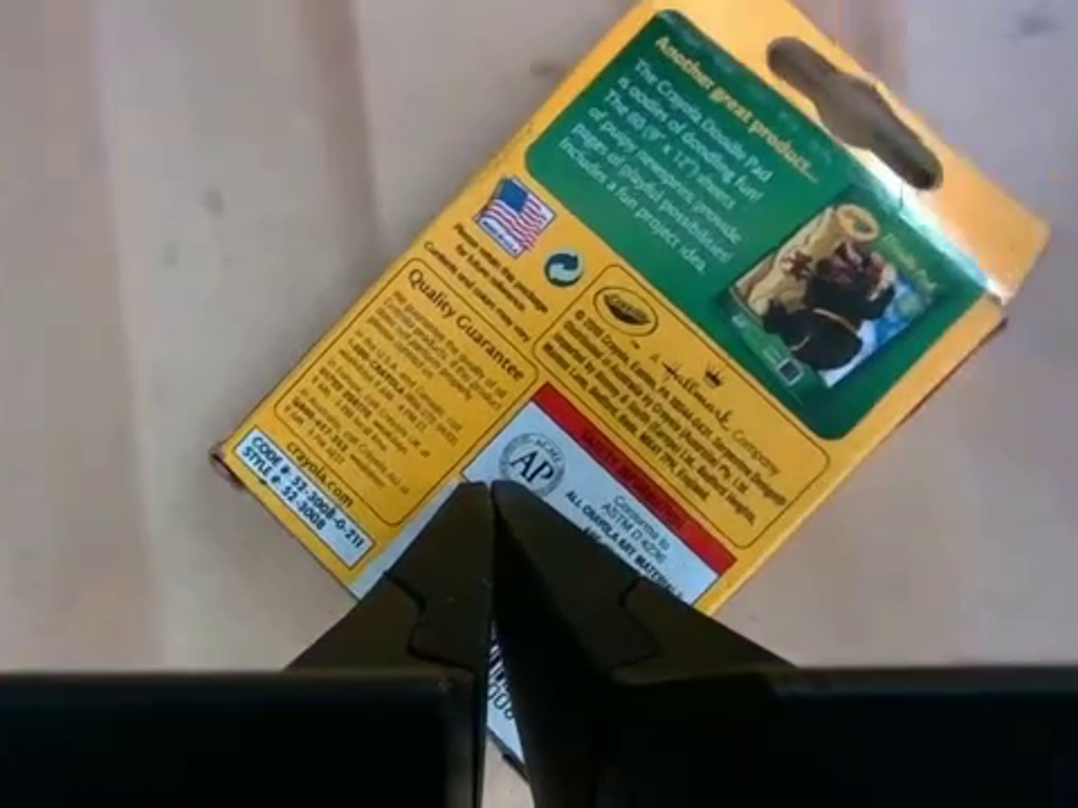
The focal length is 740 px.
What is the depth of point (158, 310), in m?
0.119
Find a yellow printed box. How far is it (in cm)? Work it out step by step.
Location: (706, 281)
Edge pixels: (465, 188), (808, 511)
Apparent size = sqrt((808 - 465)^2 + (511 - 188)^2) = 471 px
Physical size ≈ 6.6 cm
Depth = focal length * physical size / apparent size = 740 * 6.6 / 471 = 10.4 cm
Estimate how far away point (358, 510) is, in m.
0.107
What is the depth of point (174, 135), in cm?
12.0
